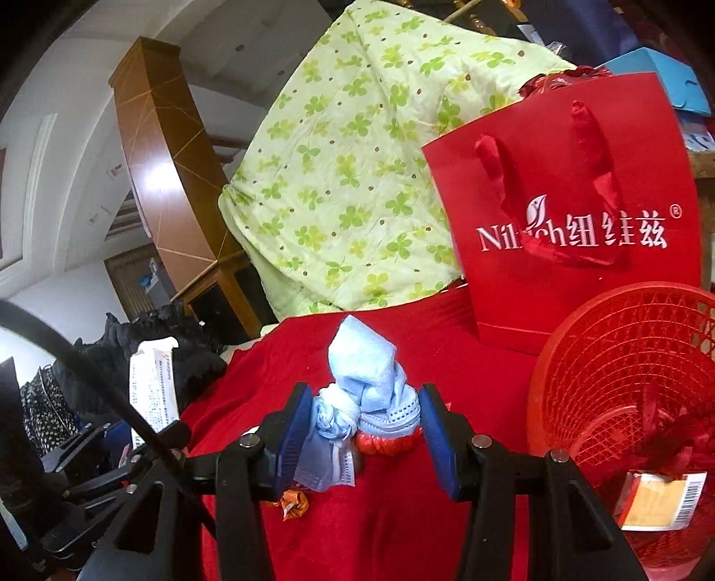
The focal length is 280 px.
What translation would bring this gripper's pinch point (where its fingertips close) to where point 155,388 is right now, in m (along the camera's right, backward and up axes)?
(-0.148, -0.021, -0.016)

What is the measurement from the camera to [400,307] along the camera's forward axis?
800mm

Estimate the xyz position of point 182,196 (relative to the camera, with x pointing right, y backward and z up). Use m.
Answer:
(-0.817, -0.968, 0.541)

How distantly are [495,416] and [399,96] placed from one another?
876 mm

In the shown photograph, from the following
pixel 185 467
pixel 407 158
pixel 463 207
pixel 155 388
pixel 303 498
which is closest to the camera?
pixel 185 467

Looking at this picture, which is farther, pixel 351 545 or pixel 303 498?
pixel 303 498

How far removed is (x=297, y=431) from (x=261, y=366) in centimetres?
76.7

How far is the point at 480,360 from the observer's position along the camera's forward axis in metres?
0.402

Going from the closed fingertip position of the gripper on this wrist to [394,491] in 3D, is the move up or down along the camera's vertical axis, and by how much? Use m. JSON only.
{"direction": "down", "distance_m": 0.164}

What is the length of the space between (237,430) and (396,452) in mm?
436

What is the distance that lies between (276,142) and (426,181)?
708 millimetres

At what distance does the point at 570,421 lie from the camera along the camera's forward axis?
0.592ft

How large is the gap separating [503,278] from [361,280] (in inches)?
26.31

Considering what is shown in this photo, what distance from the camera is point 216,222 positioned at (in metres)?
1.119

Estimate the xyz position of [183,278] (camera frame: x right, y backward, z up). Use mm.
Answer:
(-882, -1142, 183)

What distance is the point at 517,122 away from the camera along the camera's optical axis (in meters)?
0.201

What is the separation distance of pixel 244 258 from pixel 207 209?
30.7cm

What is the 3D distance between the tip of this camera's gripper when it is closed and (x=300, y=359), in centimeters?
65.8

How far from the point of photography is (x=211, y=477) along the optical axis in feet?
0.204

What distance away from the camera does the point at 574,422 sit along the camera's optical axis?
186 mm

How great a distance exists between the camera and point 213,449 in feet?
1.714

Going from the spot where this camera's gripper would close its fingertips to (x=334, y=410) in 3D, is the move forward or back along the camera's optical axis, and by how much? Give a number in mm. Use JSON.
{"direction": "back", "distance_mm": 24}

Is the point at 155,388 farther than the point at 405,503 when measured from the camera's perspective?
No

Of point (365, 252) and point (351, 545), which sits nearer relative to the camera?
point (351, 545)

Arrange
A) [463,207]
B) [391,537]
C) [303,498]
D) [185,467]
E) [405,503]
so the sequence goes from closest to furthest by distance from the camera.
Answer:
[185,467]
[391,537]
[405,503]
[303,498]
[463,207]

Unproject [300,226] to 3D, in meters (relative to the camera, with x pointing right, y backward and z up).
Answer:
(-0.257, -1.083, 0.368)

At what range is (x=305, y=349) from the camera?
0.783m
